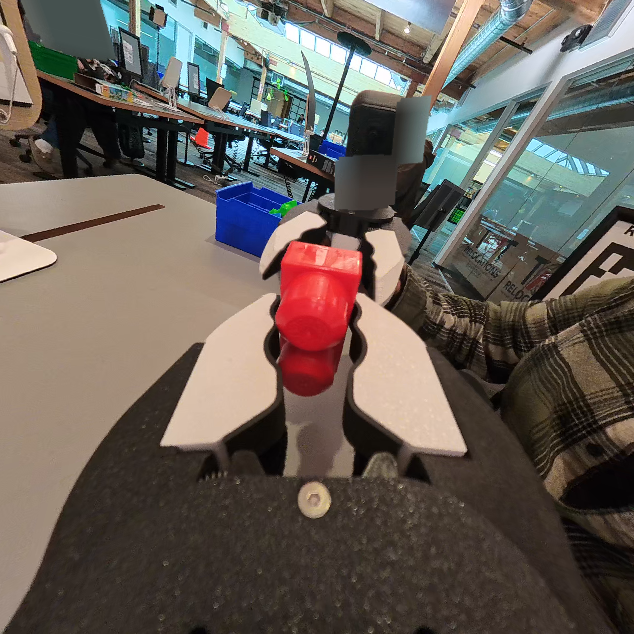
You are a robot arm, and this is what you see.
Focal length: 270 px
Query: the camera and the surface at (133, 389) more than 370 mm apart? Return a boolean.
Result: false
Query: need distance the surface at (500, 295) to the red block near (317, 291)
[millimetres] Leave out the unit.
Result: 3698
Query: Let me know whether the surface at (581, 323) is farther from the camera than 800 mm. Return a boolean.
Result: false
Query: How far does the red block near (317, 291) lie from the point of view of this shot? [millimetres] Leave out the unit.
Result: 96
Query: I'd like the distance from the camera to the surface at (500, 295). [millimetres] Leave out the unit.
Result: 3101
